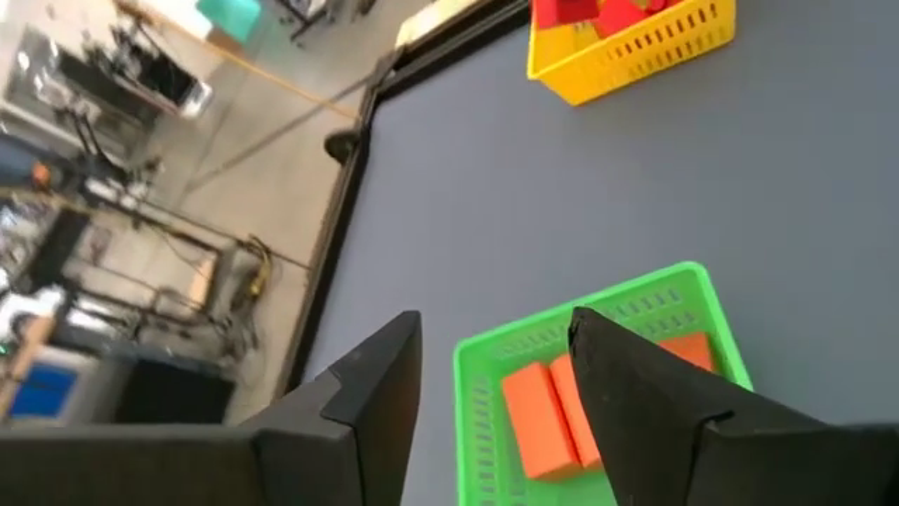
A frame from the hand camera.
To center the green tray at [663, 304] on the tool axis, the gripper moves 10.0 cm to the right and 4.9 cm down.
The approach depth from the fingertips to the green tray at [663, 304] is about 12.0 cm.
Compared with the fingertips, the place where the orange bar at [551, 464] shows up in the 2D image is lower.
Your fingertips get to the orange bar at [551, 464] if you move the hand 4.2 cm to the right, 13.0 cm down and 9.2 cm forward.
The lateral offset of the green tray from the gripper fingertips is 10.0 cm to the right.
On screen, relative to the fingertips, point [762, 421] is lower.
